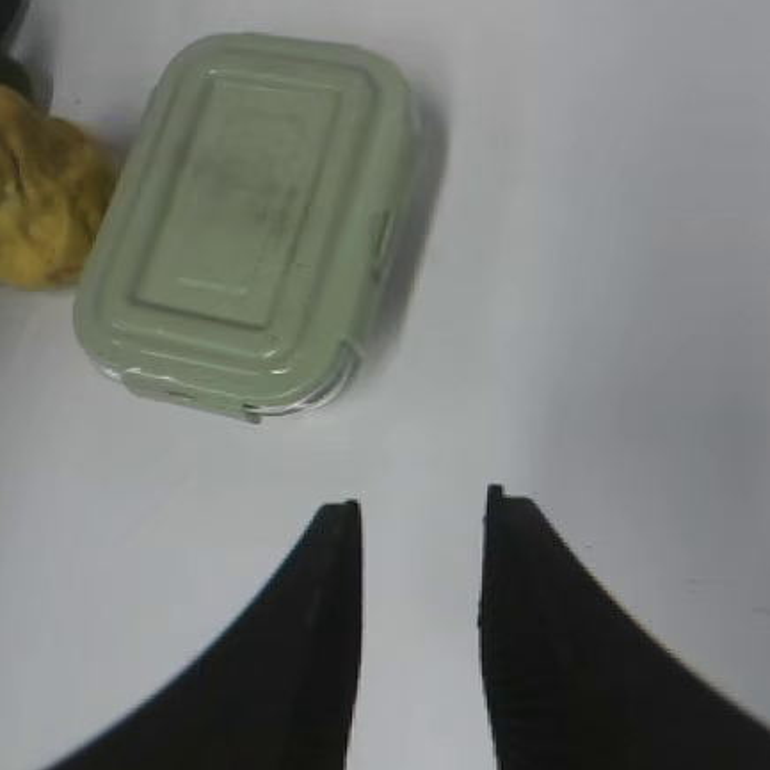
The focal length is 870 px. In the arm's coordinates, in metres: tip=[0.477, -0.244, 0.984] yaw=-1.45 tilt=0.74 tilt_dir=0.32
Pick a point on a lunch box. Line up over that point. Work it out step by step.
Lunch box: pixel (249, 223)
Where the gripper would land: (509, 606)
Error right in the image ≈ -0.083 m
Error up in the image ≈ 0.131 m
Image right, in the arm's axes = (cos(yaw), sin(yaw)) = (cos(-1.45), sin(-1.45)) = (0.121, -0.993)
Image up, in the arm's axes = (-sin(yaw), cos(yaw)) = (0.993, 0.121)
Move = error right · image right + error up · image up = -0.083 · (0.121, -0.993) + 0.131 · (0.993, 0.121) = (0.120, 0.098) m
Goal = tip + move = (0.477, -0.244) + (0.120, 0.098) = (0.597, -0.146) m
Distance to move = √(0.120² + 0.098²) = 0.155 m
Lined up before the move (within 0.02 m)? 0.155 ≥ 0.02, so no
